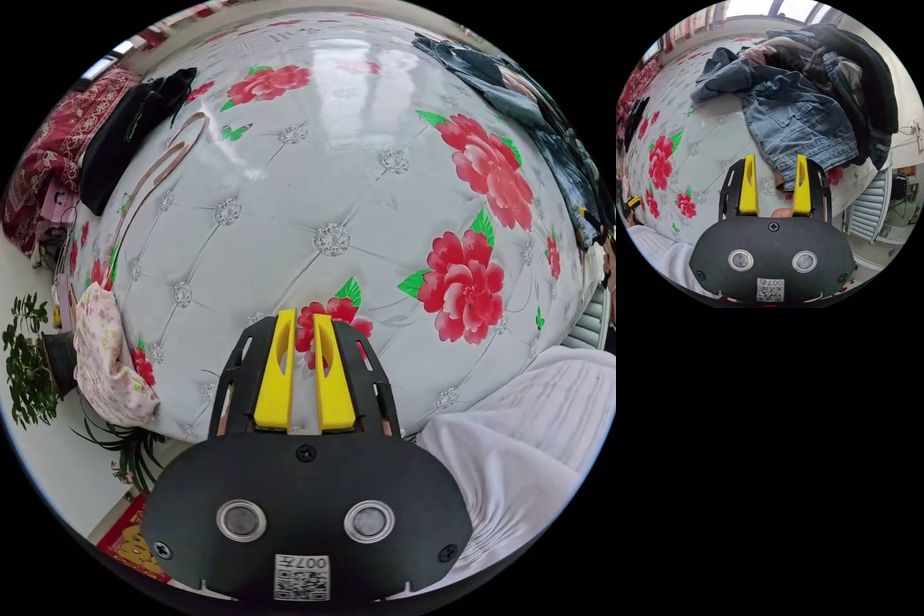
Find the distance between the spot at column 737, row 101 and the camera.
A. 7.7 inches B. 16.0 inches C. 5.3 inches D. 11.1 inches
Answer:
D
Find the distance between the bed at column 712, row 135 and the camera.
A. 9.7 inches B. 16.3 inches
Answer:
A
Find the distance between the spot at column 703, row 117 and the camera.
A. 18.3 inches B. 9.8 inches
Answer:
B
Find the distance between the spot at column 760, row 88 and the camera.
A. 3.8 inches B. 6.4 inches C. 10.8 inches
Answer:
C
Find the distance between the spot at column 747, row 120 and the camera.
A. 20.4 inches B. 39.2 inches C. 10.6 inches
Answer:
C
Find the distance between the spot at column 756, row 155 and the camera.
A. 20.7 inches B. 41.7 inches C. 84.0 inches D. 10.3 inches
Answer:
D
